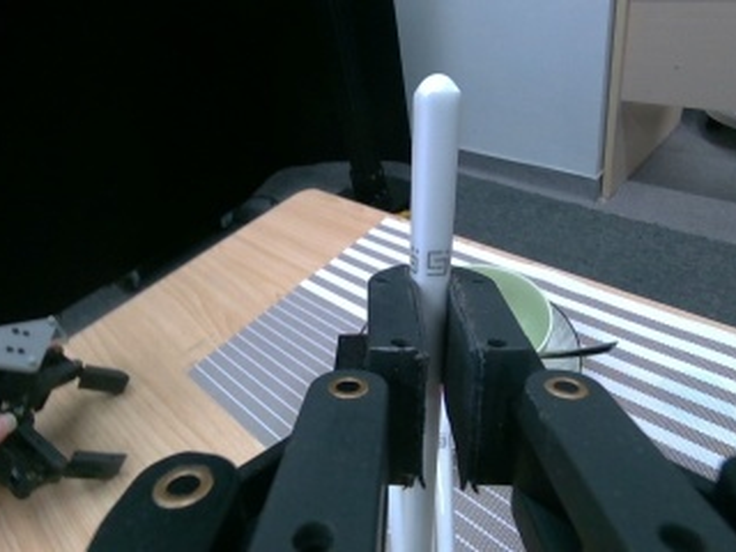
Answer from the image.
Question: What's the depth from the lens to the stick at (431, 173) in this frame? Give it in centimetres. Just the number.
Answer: 8.7

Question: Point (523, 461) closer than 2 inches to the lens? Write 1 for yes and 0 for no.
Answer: 0

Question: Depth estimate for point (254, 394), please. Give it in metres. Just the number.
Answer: 0.450

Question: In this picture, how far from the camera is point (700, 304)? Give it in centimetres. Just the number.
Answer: 113.9

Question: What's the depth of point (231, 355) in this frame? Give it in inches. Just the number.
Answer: 19.6

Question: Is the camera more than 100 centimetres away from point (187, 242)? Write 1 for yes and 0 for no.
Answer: 1

